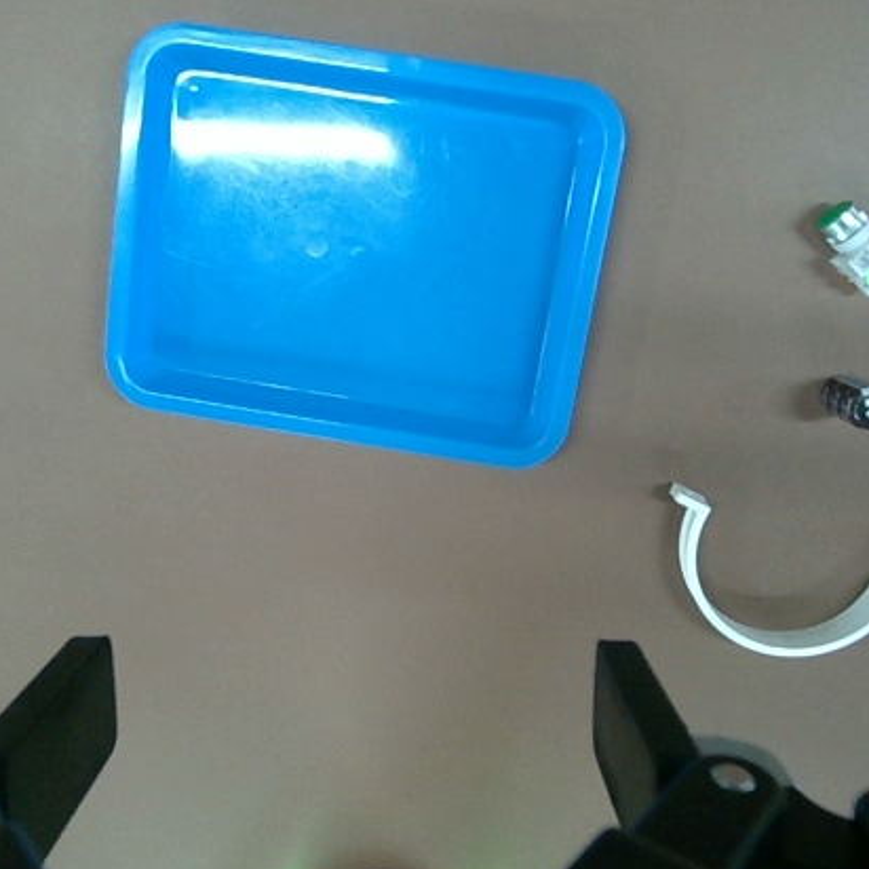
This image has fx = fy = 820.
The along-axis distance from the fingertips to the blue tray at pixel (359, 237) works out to forty-three centimetres.
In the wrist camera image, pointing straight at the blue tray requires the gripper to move up.
